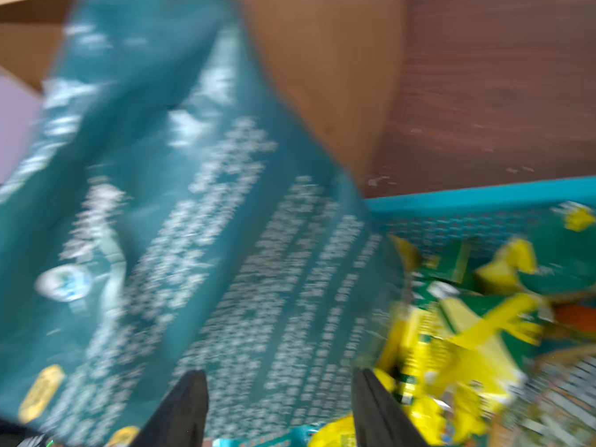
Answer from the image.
Please verify whether the lens is less than 10 cm from the surface at x=563, y=323.
Answer: no
Estimate the distance from the camera to the surface at x=575, y=255.
Answer: Around 22.0 cm.
What's the length of the vector from the surface at x=550, y=143 to the surface at x=563, y=323?
Answer: 21.7 cm or so.
Could you estimate how far the surface at x=534, y=2 is from the camera?
Answer: Somewhere near 41.4 cm.
Which is closer to the camera if you compare the surface at x=381, y=399 and the surface at x=537, y=443?
Answer: Looks like the surface at x=381, y=399.
Can you tell how far the surface at x=550, y=143 is from the camera?
Answer: It's about 35.1 cm away.
What's the z-distance of the surface at x=507, y=274 from the camera?
Answer: I'd estimate 22.8 cm.
